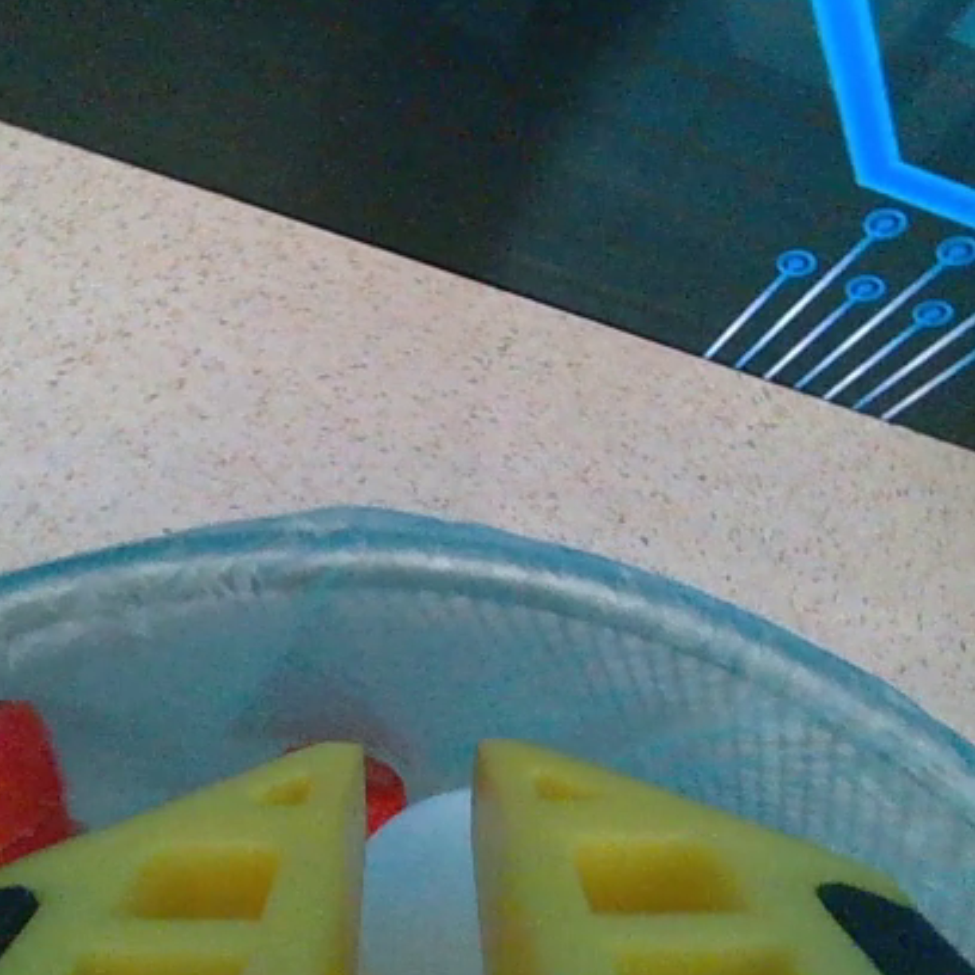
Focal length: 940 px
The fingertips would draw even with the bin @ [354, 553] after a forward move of 0.031 m.
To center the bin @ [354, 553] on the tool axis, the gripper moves 0.008 m to the left and 0.008 m up.
